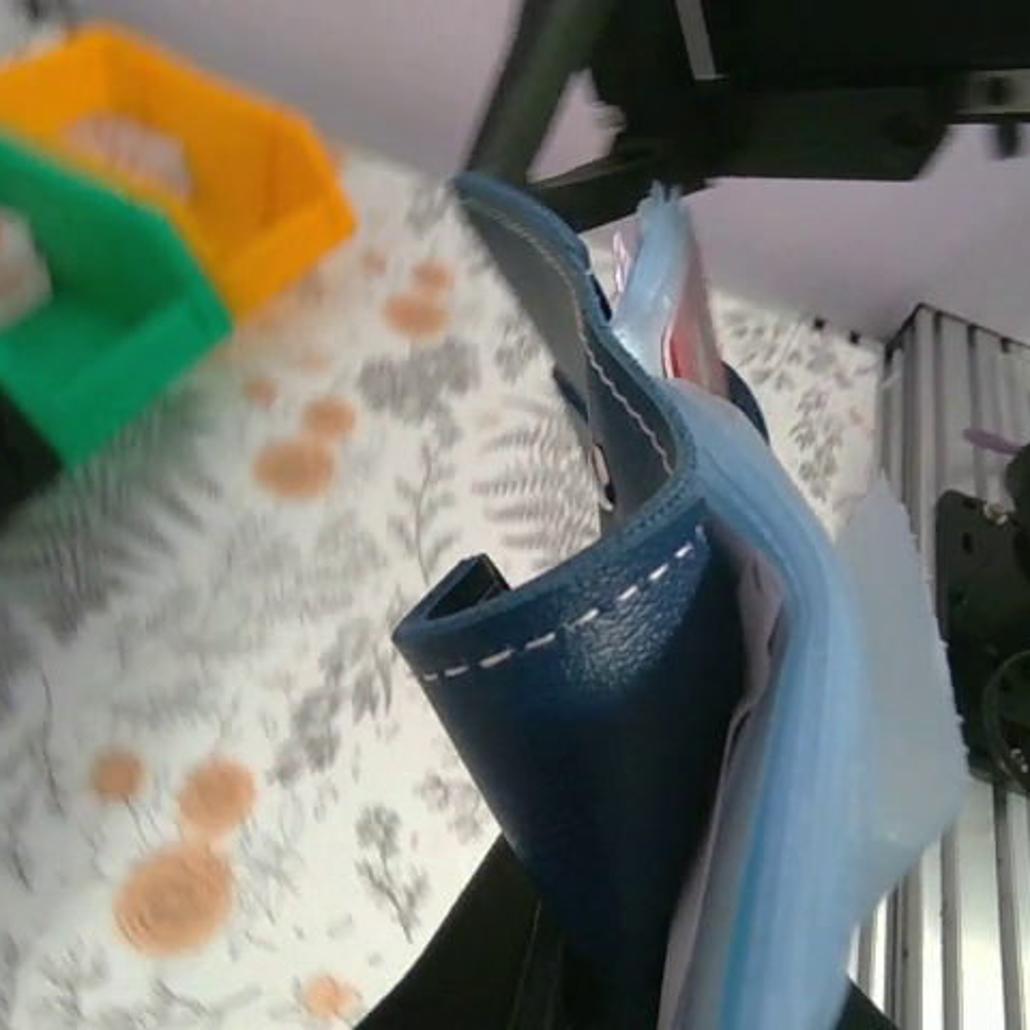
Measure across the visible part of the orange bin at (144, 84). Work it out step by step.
Actual size ≈ 18.5 cm
Edge pixels: (49, 52), (323, 256)
Size in pixels = √((323 − 49)² + (256 − 52)²) = 342 px
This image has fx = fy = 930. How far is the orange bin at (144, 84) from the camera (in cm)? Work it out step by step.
Depth = focal length × actual size ÷ size in pixels = 930 × 18.5 ÷ 342 = 50.3 cm
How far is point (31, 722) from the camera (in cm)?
36.5
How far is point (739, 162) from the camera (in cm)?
20.8
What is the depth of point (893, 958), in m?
0.405
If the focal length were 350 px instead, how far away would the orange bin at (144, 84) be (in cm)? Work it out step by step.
Depth = focal length × actual size ÷ size in pixels = 350 × 18.5 ÷ 342 = 18.9 cm
